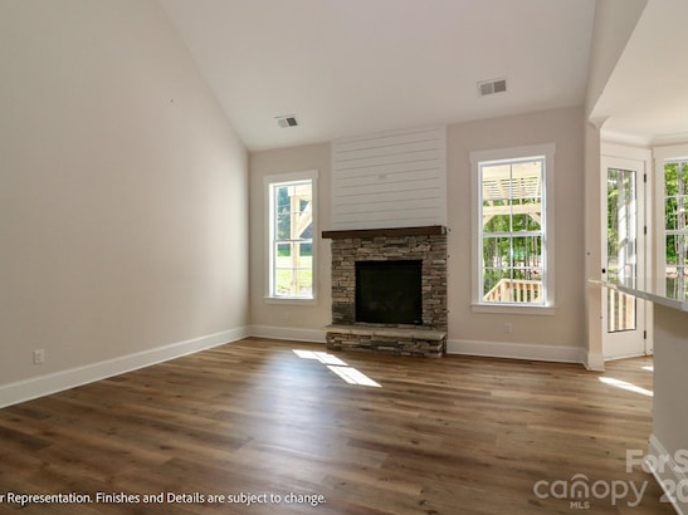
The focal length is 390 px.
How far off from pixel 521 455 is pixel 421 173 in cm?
355

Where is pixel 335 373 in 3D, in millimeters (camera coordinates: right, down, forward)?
(-87, 1206, 4040)

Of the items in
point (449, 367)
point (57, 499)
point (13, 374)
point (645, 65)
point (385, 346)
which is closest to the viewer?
point (57, 499)

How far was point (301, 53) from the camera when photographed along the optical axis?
4.49 metres

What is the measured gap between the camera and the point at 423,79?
4.44m

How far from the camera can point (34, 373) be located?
346 centimetres

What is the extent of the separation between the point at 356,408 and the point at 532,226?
3104mm

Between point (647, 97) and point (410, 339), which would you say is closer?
point (647, 97)

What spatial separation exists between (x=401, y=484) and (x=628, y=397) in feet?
7.93

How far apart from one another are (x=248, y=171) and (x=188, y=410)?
13.3ft

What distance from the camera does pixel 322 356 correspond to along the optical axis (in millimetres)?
4822

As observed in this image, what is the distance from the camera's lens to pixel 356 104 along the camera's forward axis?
16.3 ft

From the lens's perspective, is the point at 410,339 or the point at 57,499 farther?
the point at 410,339

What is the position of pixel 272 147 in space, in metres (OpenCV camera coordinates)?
(-1.10, -1.69, 6.01)

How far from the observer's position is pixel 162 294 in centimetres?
467

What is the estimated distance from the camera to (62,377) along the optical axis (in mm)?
3642

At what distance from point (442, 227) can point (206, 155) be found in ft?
10.8

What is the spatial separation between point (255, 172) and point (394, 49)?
2906 millimetres

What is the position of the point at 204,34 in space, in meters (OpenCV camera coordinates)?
(-1.65, -2.64, 4.64)

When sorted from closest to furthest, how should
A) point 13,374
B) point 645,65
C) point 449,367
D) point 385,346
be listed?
1. point 645,65
2. point 13,374
3. point 449,367
4. point 385,346

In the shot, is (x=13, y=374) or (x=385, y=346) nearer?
(x=13, y=374)

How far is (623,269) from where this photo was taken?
4.60 m

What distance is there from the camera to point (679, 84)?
3071mm
